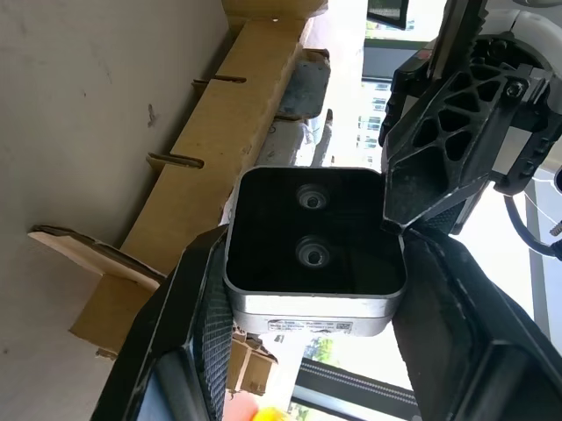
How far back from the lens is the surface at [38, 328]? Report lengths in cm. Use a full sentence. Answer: The surface at [38, 328] lies at roughly 10.2 cm from the camera.
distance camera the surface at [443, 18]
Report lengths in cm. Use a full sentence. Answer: Seen from the camera, the surface at [443, 18] lies at a depth of 10.3 cm.
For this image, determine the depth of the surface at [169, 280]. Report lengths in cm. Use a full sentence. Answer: The camera sees the surface at [169, 280] at a depth of 7.2 cm.
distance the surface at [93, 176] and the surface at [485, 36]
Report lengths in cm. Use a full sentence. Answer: In the real scene, the surface at [93, 176] and the surface at [485, 36] are separated by 14.4 cm, point to point.
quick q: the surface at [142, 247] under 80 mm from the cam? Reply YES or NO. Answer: NO
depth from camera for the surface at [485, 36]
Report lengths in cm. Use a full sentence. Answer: The camera is separated from the surface at [485, 36] by 12.2 cm.
